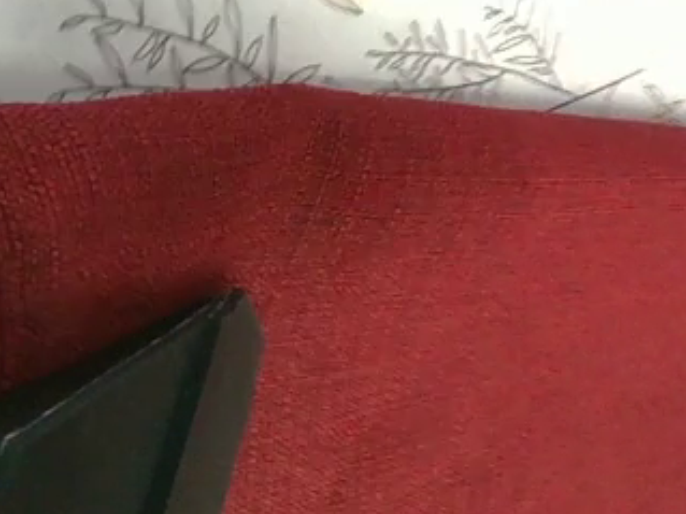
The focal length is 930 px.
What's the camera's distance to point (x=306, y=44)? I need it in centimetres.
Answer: 15.4 centimetres.
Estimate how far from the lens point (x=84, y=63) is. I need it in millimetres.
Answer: 134 millimetres.
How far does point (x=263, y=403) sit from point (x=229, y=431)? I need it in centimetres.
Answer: 1.5 centimetres.
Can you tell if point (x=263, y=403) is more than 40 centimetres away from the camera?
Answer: No.
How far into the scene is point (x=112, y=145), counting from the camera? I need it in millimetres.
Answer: 128 millimetres.
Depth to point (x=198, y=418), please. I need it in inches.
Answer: 5.3 inches.
